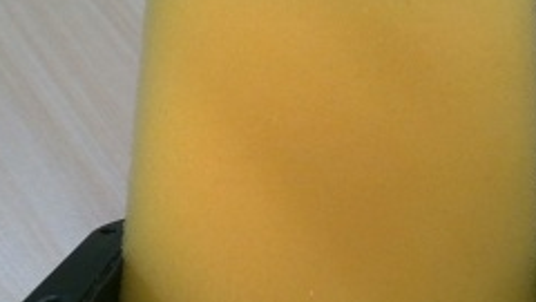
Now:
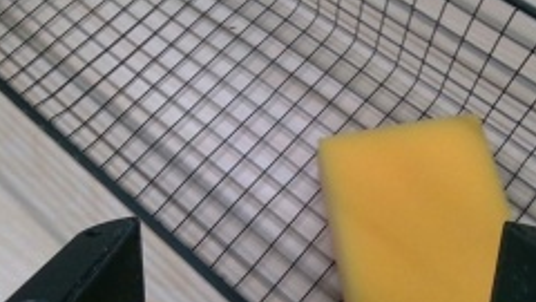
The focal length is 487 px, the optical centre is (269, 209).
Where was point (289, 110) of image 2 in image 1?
out of view
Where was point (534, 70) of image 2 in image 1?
out of view
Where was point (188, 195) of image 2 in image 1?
hidden
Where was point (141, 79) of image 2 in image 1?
hidden
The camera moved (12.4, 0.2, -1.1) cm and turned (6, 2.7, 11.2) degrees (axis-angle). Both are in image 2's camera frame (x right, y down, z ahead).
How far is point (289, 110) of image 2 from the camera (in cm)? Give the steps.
Match in image 1: out of view, so can't triangulate
Depth by eye ≈ 24.5 cm
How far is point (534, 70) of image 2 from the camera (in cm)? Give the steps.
Match in image 1: out of view, so can't triangulate
Depth by eye ≈ 24.9 cm
